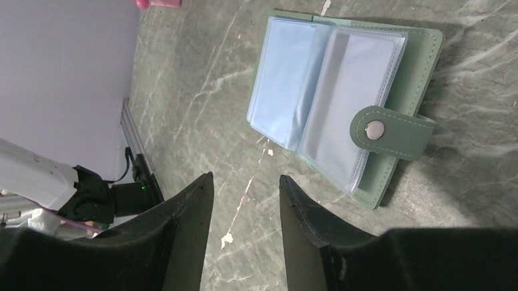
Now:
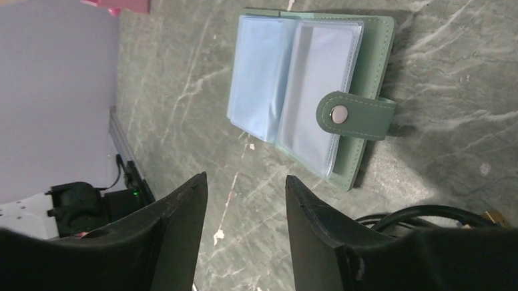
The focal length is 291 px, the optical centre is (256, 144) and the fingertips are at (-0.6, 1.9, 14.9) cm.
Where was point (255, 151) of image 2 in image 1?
[273, 157]
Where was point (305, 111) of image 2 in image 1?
[333, 122]
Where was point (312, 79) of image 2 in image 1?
[344, 89]
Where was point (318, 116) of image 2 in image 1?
[352, 130]
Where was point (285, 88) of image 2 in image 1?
[313, 96]
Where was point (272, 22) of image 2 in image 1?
[304, 26]
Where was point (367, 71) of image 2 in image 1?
[406, 86]
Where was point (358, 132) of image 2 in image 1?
[392, 150]
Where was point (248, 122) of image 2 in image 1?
[270, 127]
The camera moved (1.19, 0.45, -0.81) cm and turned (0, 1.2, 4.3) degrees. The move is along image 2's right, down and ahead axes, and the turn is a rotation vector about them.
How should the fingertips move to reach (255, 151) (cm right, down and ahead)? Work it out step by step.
Same point in image 1: (273, 157)
Lens distortion: small
Without the rotation = (273, 157) rotated by (0, -1.2, -4.3) degrees = (268, 156)
Parallax in x = 268 − 255 = 13 px
Pixels from centre = 268 − 256 = 12 px
Depth = (focal length × move right − pixels from centre × move ahead) ÷ parallax = (291 × 1.19 − 12 × (-0.81)) ÷ 13 = (346.29 − (-9.72)) ÷ 13 = 356.01 ÷ 13 = 27.4 cm
Right of the camera = (x − centre x) × depth ÷ focal length = (255 − 256) × 27.4 ÷ 291 = -0.1 cm
Down from the camera = (y − centre y) × depth ÷ focal length = (151 − 144) × 27.4 ÷ 291 = 0.7 cm
Offset = (right, down, depth) − fingertips = (-0.1, 0.7, 27.4) − (-0.6, 1.9, 14.9) = (0.5, -1.2, 12.5) cm
Would closing now pinch that exact spot? no
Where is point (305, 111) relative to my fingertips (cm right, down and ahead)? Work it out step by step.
Same point in image 1: (333, 122)
Lens distortion: small
Without the rotation = (333, 122) rotated by (0, -1.2, -4.3) degrees = (325, 117)
Parallax in x = 325 − 305 = 20 px
Pixels from centre = 325 − 256 = 69 px
Depth = (focal length × move right − pixels from centre × move ahead) ÷ parallax = (291 × 1.19 − 69 × (-0.81)) ÷ 20 = (346.29 − (-55.89)) ÷ 20 = 402.18 ÷ 20 = 20.1 cm
Right of the camera = (x − centre x) × depth ÷ focal length = (305 − 256) × 20.1 ÷ 291 = 3.4 cm
Down from the camera = (y − centre y) × depth ÷ focal length = (111 − 144) × 20.1 ÷ 291 = -2.3 cm
Offset = (right, down, depth) − fingertips = (3.4, -2.3, 20.1) − (-0.6, 1.9, 14.9) = (4.0, -4.2, 5.2) cm
Would closing now pinch that exact spot? no
